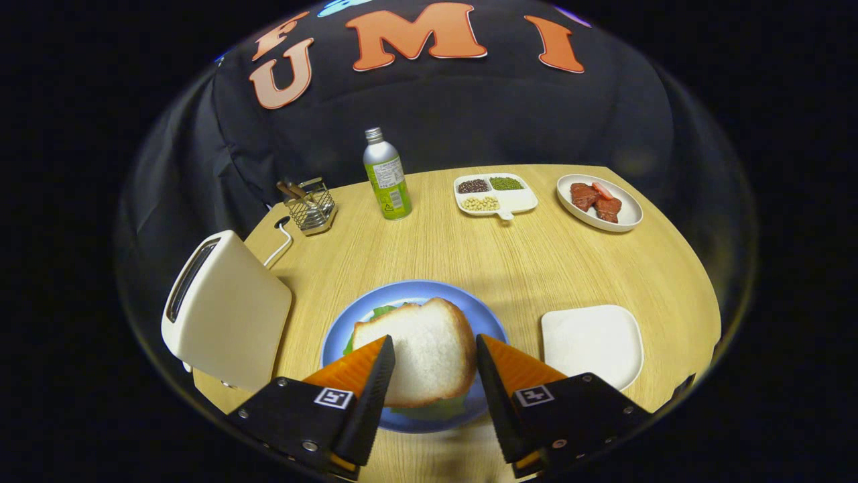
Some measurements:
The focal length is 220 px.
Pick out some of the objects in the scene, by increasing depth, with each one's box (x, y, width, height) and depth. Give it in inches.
sandwich: [353, 298, 123, 110]; 5.6 in
blue plate: [321, 280, 187, 153]; 8.7 in
green aluminum bottle: [363, 127, 49, 93]; 13.0 in
red meat: [595, 196, 27, 27]; 13.4 in
red meat: [570, 183, 29, 29]; 14.5 in
white divided plate: [453, 173, 85, 47]; 15.9 in
metal wire utensil basket: [284, 177, 55, 58]; 15.9 in

